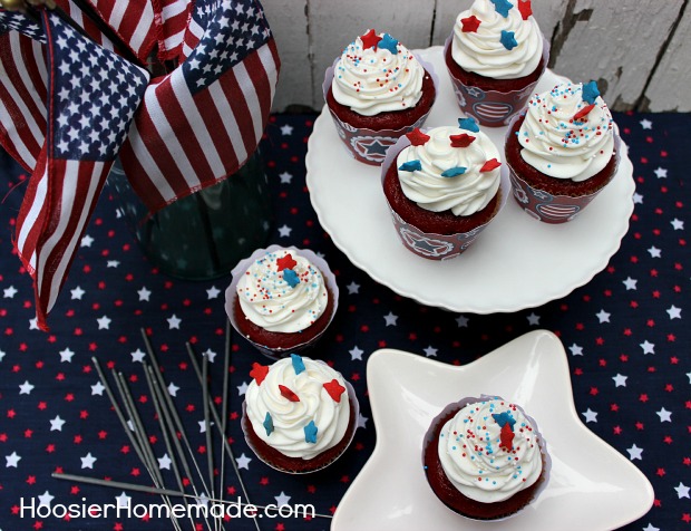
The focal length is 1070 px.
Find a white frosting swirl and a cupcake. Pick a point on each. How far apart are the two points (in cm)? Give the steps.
White frosting swirl: pixel (488, 452), depth: about 58.5 cm
Cupcake: pixel (562, 152), depth: about 62.4 cm
Offset across the image: about 17.5 cm
Depth offset = 62.4 - 58.5 = 3.9 cm
Distance = sqrt(offset across the image^2 + depth offset^2) = sqrt(17.5^2 + 3.9^2) = 17.9 cm
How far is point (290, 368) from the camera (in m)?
0.62
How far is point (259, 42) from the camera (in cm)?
55.9
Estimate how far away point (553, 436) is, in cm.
64.0
